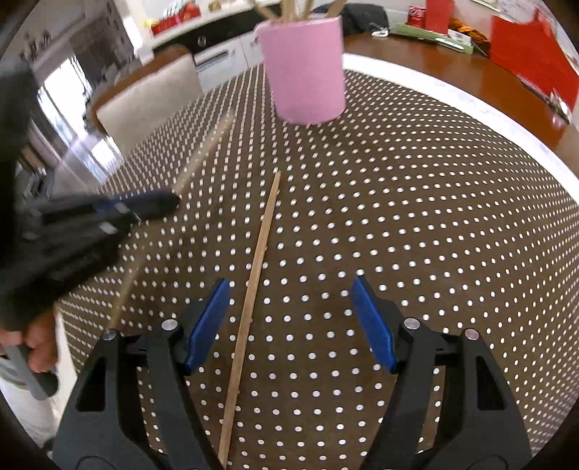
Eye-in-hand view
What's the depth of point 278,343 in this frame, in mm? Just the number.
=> 117
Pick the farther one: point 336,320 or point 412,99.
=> point 412,99
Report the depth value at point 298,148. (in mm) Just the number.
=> 199
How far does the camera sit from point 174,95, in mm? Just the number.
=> 647
